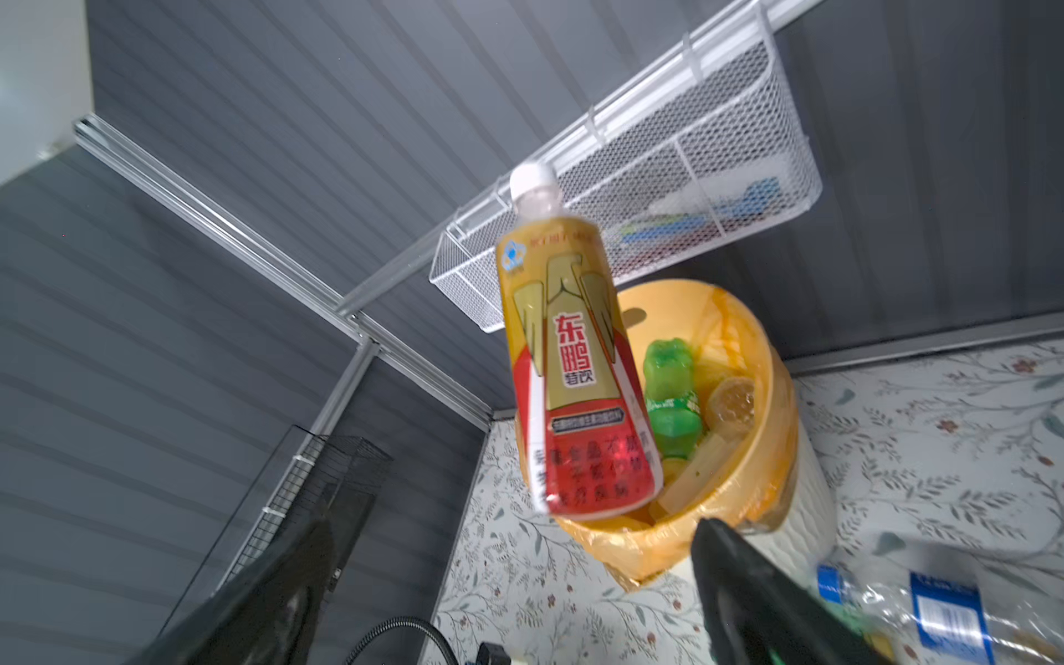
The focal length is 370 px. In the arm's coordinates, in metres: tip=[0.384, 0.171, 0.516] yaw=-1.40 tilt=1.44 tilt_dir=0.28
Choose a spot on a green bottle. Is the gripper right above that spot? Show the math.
Green bottle: at (671, 391)
Going straight down, the gripper lands: below the picture
Offset right in the picture ≈ 0.003 m
Offset up in the picture ≈ 0.244 m
Picture right, in the arm's axes = (cos(yaw), sin(yaw)) = (cos(-1.40), sin(-1.40)) = (0.170, -0.985)
Picture up, in the arm's axes = (-sin(yaw), cos(yaw)) = (0.985, 0.170)
Move = offset right × picture right + offset up × picture up = 0.003 × (0.170, -0.985) + 0.244 × (0.985, 0.170) = (0.241, 0.039) m
Target = tip + move = (0.384, 0.171) + (0.241, 0.039) = (0.625, 0.210) m
Length of the move = √(0.241² + 0.039²) = 0.244 m
Lined up (within 0.02 m)? 0.244 ≥ 0.02, so no
